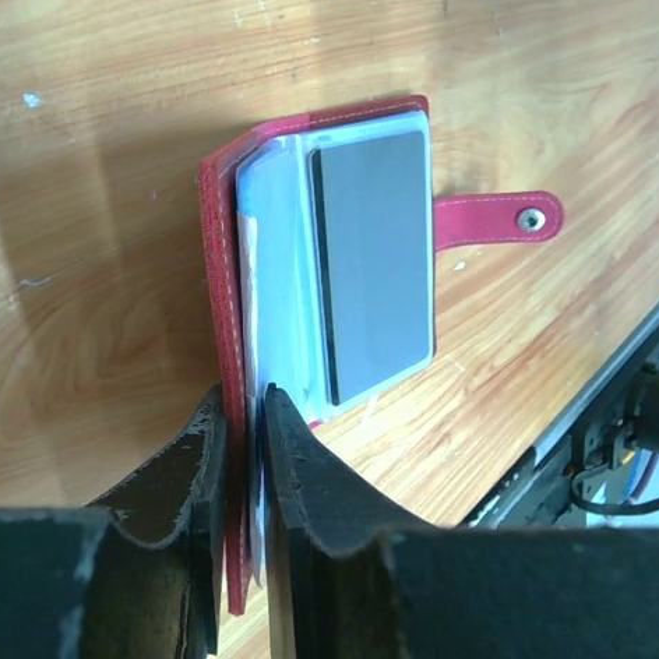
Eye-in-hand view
Where's the red cover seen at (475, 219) relative to the claw, left or right? Pretty sure it's right.
how far is the red cover in front of gripper along the direction its pointing 10.1 cm along the approach axis.
